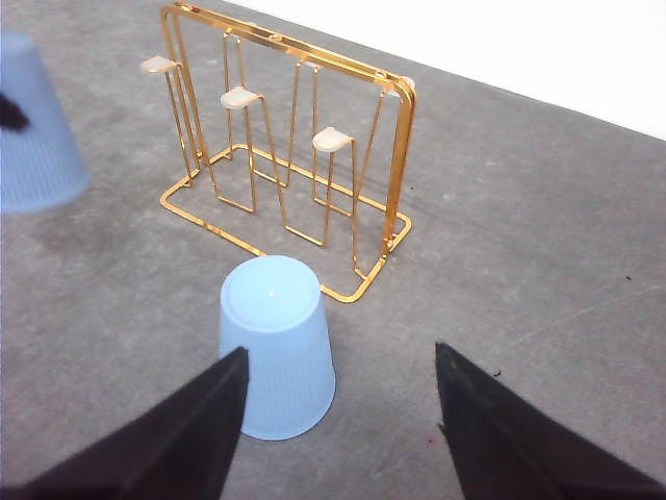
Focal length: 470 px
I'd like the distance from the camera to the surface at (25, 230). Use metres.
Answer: 0.432
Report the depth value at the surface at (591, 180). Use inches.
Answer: 21.4
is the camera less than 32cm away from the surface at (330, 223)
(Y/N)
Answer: N
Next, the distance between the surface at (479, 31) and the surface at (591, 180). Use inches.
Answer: 10.5
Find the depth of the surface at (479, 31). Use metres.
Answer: 0.656
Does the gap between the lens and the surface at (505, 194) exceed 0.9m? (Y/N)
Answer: N
